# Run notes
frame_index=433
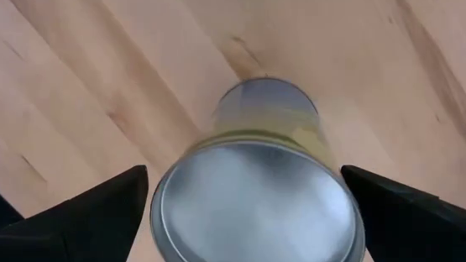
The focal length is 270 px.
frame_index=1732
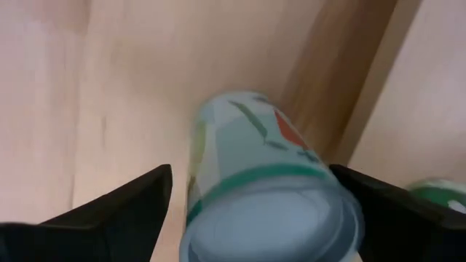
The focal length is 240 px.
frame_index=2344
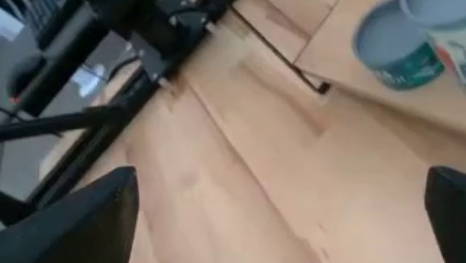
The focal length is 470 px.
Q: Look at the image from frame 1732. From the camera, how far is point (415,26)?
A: about 9.2 cm
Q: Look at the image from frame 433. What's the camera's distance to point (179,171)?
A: about 9.4 cm
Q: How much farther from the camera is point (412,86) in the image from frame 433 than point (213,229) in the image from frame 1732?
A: 6.7 cm
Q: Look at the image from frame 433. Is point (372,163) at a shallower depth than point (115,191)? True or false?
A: false
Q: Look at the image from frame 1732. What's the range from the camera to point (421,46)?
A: about 9.6 cm
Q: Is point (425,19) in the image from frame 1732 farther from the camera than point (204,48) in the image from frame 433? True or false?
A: false
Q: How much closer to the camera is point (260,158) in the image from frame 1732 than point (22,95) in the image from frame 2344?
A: 95.7 cm
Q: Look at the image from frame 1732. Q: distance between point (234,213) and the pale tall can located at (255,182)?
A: about 1.6 cm
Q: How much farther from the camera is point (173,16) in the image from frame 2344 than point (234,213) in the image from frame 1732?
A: 64.0 cm
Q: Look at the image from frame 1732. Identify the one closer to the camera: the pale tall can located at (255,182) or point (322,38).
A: the pale tall can located at (255,182)
